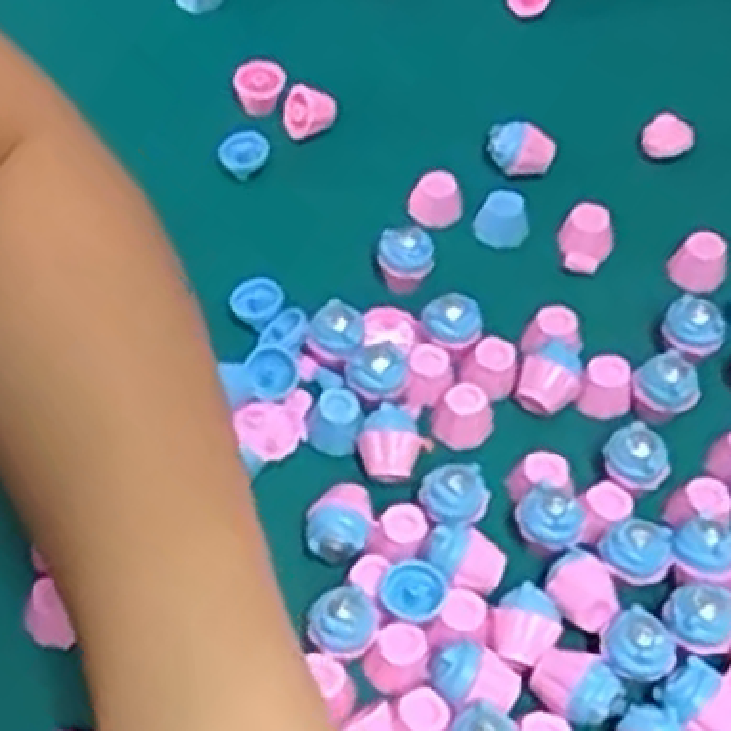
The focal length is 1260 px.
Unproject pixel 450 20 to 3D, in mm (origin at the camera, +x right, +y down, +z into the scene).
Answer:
(38, -155, 564)

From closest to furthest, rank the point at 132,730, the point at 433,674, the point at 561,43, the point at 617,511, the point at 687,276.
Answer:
the point at 132,730, the point at 433,674, the point at 617,511, the point at 687,276, the point at 561,43

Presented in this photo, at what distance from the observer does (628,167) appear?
503 millimetres

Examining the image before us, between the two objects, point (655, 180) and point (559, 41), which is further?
point (559, 41)

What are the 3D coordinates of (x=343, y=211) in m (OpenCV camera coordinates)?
(-0.009, -0.061, 0.494)

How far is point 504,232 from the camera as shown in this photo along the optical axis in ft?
1.549

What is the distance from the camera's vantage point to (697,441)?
427 millimetres

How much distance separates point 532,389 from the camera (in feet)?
1.383

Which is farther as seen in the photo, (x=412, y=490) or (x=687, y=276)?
(x=687, y=276)

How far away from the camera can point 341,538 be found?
383mm

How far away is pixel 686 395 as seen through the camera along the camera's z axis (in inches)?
16.53

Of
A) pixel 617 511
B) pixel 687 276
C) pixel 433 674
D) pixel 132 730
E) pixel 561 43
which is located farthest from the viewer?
pixel 561 43

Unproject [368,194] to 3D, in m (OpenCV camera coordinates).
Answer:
(0.001, -0.067, 0.493)

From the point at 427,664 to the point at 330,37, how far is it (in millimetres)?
300

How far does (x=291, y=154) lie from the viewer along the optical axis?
505mm

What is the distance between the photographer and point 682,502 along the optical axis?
40.3 cm

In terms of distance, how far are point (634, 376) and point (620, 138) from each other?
12.7 cm

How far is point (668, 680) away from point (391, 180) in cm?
21.9

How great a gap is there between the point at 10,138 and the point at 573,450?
0.209 m

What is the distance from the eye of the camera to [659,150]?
0.508 metres

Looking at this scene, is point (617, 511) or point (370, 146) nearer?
point (617, 511)

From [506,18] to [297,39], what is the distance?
0.093 meters

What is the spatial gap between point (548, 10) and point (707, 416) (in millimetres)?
223
